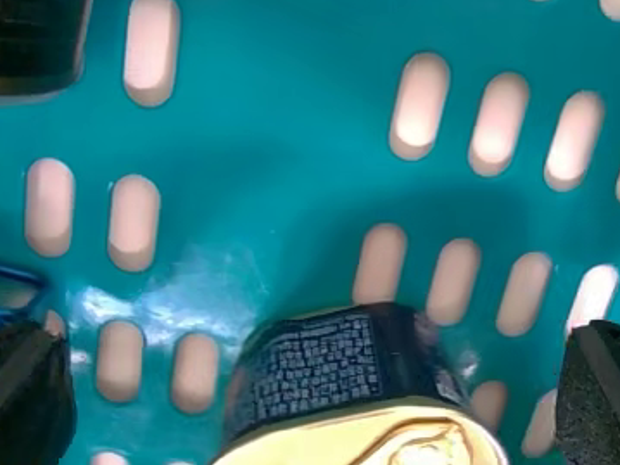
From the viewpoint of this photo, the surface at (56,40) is 104 mm away.
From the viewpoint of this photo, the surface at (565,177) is 150 mm away.
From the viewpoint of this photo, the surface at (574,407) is 106 mm away.
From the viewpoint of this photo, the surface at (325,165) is 148 mm away.
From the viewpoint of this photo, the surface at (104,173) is 148 mm away.
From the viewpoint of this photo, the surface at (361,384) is 122 mm away.
